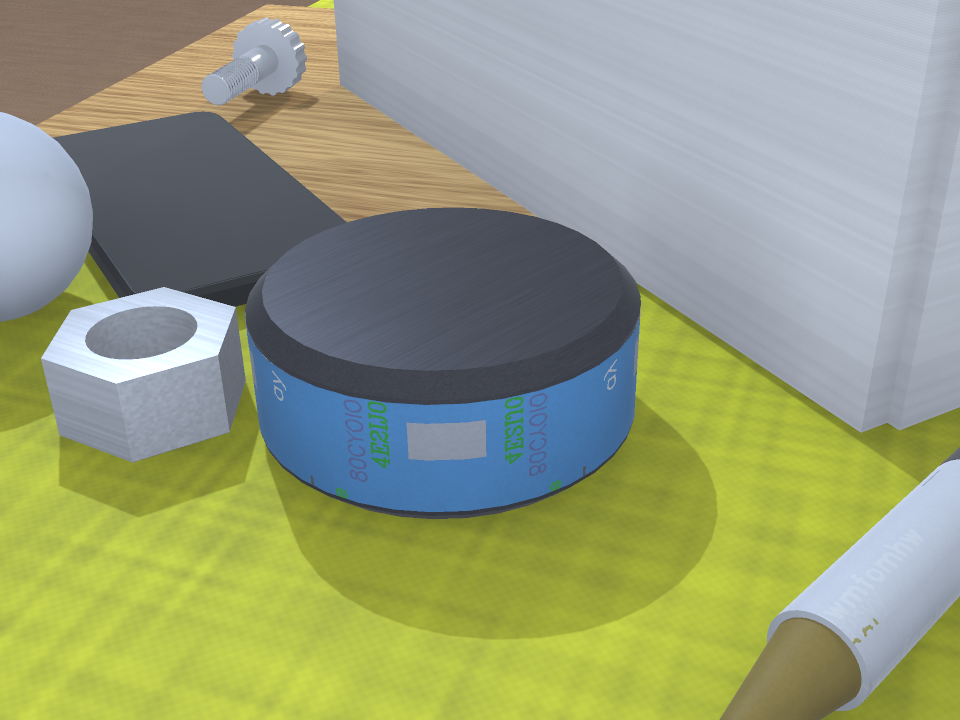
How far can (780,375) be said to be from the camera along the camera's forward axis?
0.903 feet

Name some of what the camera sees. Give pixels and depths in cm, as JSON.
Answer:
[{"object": "phone", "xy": [190, 206], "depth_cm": 35.0}, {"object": "nut", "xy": [150, 388], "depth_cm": 24.8}]

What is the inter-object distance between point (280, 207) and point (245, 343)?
0.064 m

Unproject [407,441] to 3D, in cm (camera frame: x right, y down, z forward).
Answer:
(-1.4, 1.5, 22.2)

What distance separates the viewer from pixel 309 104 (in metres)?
0.457

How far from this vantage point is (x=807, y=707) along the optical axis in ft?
0.579

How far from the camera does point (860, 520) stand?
9.18 inches

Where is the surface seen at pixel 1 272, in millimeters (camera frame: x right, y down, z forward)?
(-117, -21, 284)

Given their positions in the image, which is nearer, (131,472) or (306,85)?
(131,472)

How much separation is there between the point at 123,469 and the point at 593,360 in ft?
0.344

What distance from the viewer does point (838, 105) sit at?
237 mm

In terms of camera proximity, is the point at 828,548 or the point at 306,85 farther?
the point at 306,85

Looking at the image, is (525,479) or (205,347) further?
(205,347)

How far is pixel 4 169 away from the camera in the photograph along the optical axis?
0.281 metres

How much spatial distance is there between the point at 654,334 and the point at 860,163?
79 mm

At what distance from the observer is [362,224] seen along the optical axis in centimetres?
27.6

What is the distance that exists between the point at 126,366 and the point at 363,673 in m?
0.091

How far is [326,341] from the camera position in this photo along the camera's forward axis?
228 mm
